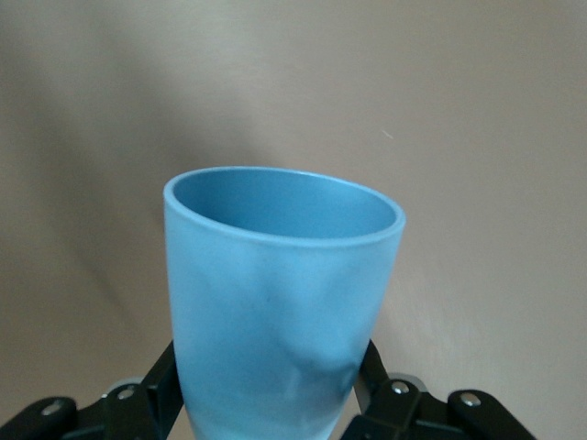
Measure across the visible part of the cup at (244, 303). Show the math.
True span: about 7.1 cm
Edges: (171, 303), (381, 303)
Span in the image = 381 - 171 = 210 px
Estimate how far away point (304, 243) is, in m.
0.09
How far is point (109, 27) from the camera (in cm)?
30.7
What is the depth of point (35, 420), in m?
0.10
